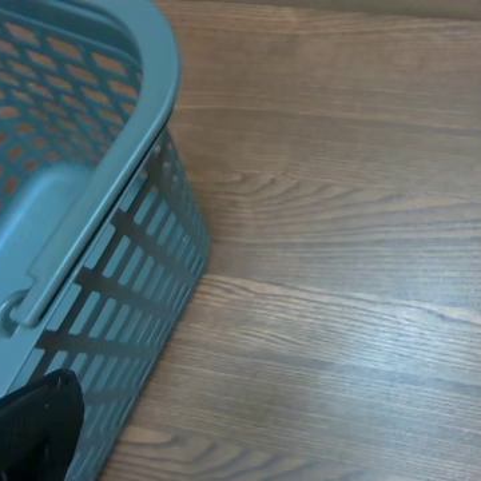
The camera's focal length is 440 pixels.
How far forward along the gripper's pointing direction does the grey basket seen at (24, 120) sit relative to the gripper's fingertips? Give it in centimeters. Just the number.
35.7
How far do I shift left or right to line up with the grey basket seen at (24, 120)? Give it in centimeters. Just the number. Count right as positive.
-26.9
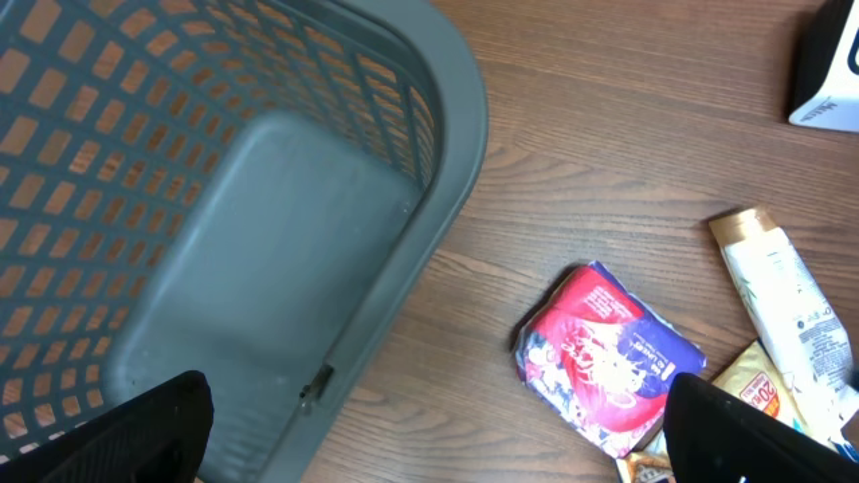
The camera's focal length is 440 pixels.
How far forward along the gripper's pointing direction does the grey basket seen at (243, 138) sit relative to the gripper's fingertips? Give it in centimeters. Just the number.
39.0
How far do I shift left or right to line up with the grey basket seen at (243, 138)? Give it in centimeters. Just the number. Positive means right.
-19.8
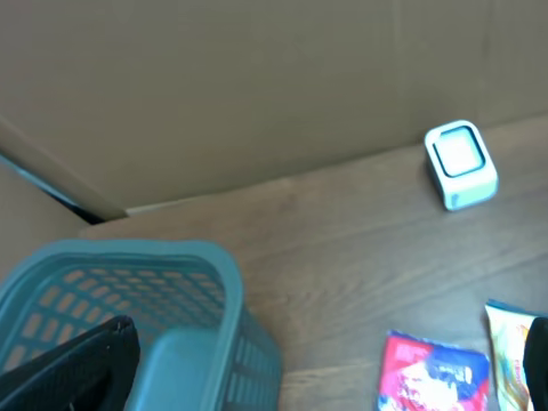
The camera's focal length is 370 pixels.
How far forward along the gripper's pointing direction does the red packet seen at (434, 375) sit relative to the gripper's fingertips? Give it in centimeters. Just the number.
25.7
How far do I shift left or right to line up with the red packet seen at (434, 375)? Give it in centimeters. Just the number. Count right as positive.
+13.9
